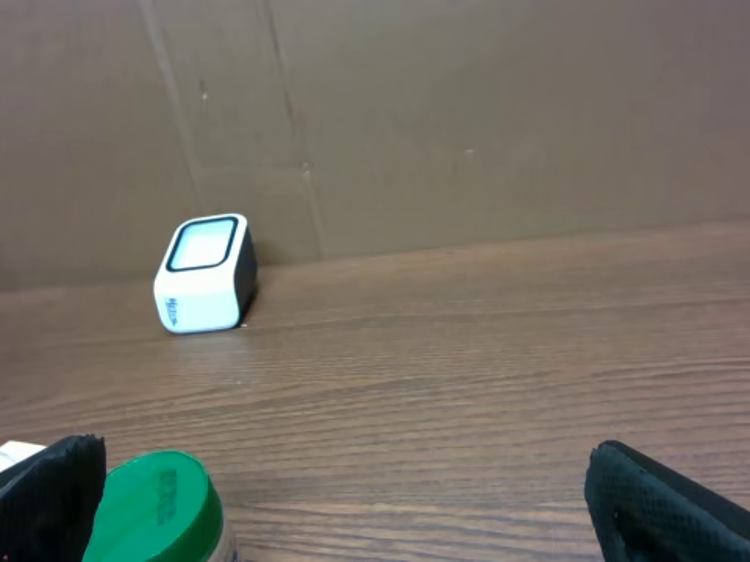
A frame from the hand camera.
How far to go forward till I'm level with the jar seen at 161,523? 0.080 m
In the gripper frame, how far must I translate up or down so I'm aligned with the jar seen at 161,523? Down: 0.113 m
Right or left: which way to slide the gripper toward the jar seen at 161,523? Left
